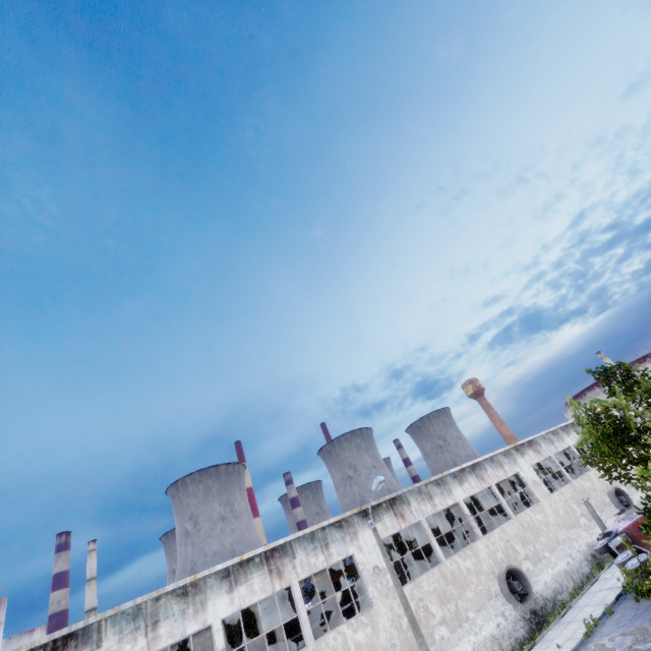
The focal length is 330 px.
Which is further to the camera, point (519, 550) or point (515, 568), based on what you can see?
point (519, 550)

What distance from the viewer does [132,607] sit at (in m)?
14.7

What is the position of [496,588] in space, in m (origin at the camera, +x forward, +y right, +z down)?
(21.22, 11.17, 17.14)

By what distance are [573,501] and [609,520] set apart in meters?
3.77

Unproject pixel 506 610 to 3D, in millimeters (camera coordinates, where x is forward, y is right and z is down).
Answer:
(20484, 11362, 17956)

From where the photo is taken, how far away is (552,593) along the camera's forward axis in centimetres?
2238

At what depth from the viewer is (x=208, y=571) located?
1616 centimetres

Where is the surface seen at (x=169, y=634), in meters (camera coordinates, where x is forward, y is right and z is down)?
(14.55, -6.98, 13.80)

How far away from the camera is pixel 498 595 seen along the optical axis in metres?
21.0

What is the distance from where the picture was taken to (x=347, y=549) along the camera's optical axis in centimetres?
1952

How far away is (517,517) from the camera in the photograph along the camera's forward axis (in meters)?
25.5

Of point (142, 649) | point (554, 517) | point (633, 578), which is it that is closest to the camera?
point (633, 578)

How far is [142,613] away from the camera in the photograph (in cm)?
1467

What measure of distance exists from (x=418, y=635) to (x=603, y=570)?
20266 millimetres

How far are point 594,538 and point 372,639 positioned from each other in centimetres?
2208

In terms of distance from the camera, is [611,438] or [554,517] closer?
[611,438]

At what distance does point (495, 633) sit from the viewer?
63.7 ft

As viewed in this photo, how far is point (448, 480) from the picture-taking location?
83.5 ft

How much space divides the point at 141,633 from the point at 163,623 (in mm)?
843

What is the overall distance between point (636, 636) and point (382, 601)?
12.0 metres

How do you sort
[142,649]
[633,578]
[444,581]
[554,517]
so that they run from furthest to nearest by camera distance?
[554,517], [444,581], [142,649], [633,578]

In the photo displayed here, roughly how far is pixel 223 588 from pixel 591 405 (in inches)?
713

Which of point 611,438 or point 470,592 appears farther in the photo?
point 470,592
